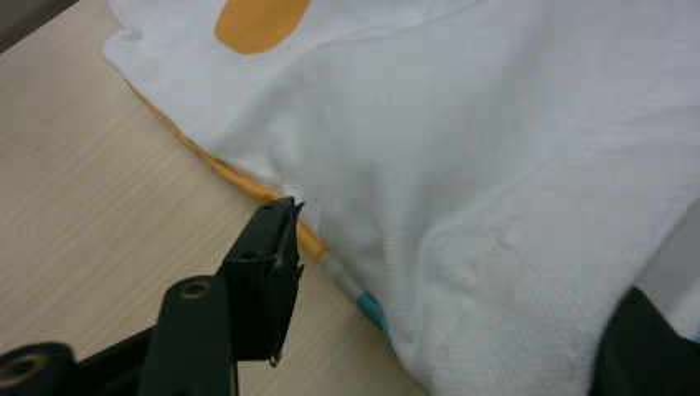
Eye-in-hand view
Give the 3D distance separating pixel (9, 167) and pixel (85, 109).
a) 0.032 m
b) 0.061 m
b)
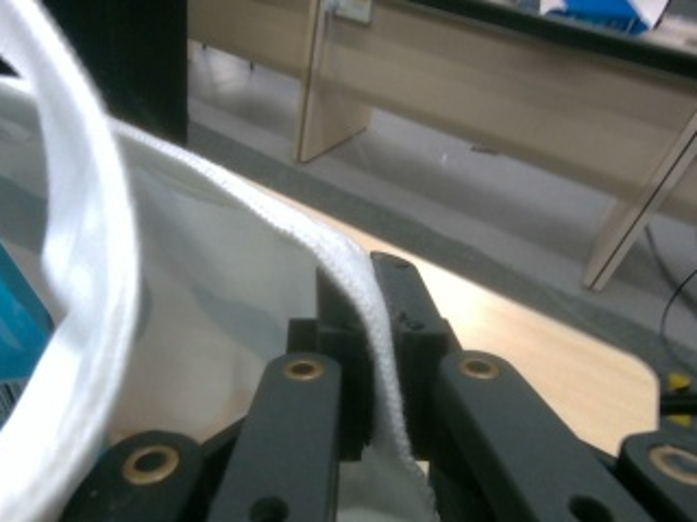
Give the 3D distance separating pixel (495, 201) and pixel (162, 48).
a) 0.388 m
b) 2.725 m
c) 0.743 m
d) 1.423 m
d)
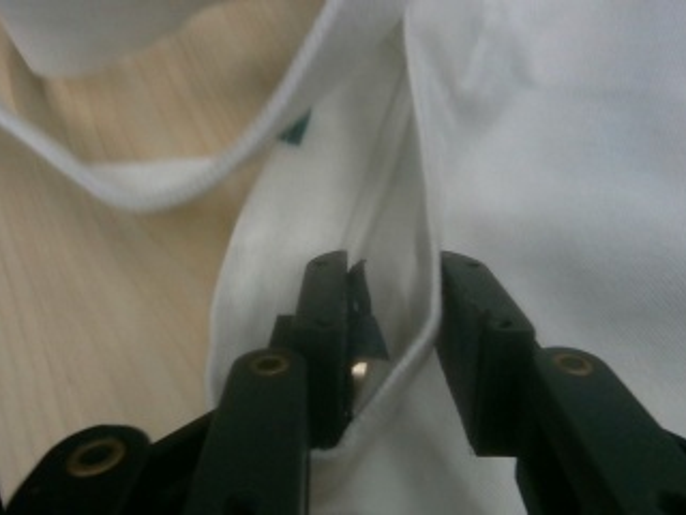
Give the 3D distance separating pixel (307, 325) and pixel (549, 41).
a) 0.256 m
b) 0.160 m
b)
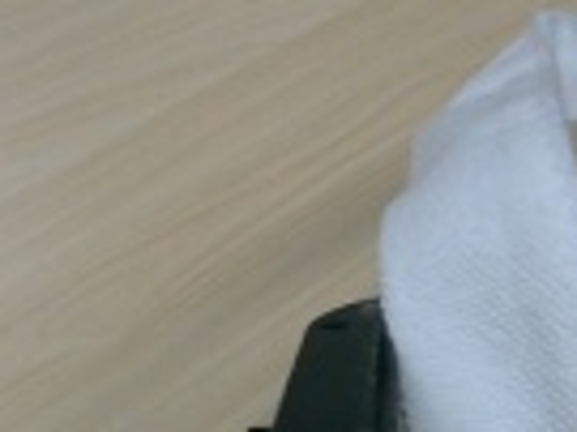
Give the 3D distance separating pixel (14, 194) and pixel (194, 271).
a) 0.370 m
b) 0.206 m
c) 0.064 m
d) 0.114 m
c)
